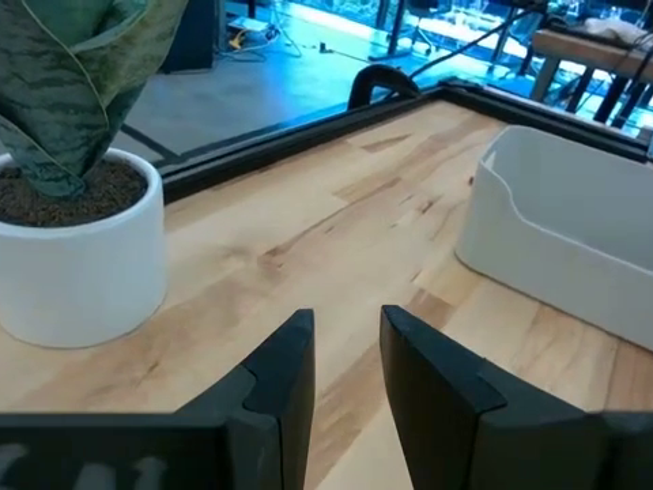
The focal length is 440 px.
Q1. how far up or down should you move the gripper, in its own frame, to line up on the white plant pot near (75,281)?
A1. It's 1.1 inches down in the gripper's frame.

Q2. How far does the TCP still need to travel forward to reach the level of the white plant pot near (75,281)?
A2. 3.5 inches ahead.

